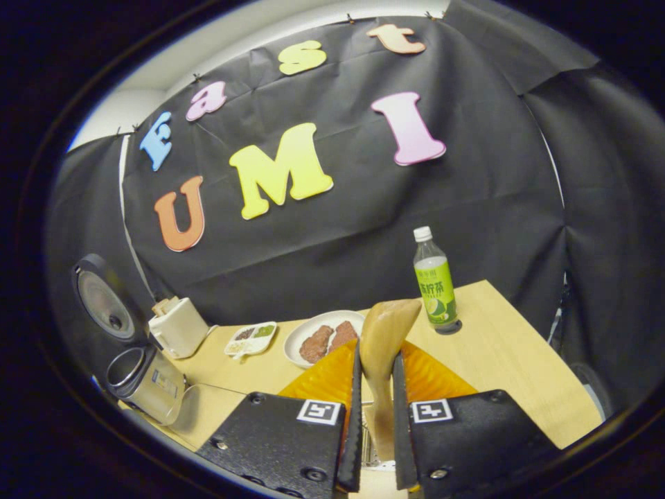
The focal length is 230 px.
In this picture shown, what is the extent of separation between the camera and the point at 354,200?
2.229 ft

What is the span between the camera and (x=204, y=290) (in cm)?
81.1

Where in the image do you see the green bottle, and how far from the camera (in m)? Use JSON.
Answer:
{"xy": [436, 284], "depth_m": 0.355}

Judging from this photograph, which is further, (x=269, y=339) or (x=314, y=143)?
(x=314, y=143)

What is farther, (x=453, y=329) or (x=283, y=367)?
(x=283, y=367)

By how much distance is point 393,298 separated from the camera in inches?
28.50

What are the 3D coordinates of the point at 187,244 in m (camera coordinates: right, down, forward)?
(-0.618, -0.028, 0.780)

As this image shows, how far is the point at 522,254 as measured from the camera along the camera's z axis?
0.536 m

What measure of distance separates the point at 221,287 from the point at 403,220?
29.45 inches

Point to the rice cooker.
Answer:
(140, 378)

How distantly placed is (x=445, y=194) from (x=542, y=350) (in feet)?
1.833

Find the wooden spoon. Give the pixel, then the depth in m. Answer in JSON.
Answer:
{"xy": [386, 333], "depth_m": 0.106}

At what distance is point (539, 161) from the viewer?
16.81 inches

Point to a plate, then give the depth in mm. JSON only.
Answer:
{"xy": [296, 341], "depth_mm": 492}

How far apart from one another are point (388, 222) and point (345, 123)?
41.5 centimetres

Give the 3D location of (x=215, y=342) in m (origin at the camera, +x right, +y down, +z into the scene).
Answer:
(-0.413, 0.342, 0.609)

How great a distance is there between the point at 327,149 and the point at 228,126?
17.45 inches

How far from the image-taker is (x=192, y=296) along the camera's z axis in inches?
32.09

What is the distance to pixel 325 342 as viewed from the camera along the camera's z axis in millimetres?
457

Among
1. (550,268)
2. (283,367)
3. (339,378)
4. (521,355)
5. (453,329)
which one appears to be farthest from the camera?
(550,268)

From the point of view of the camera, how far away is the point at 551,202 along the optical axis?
44.6 cm
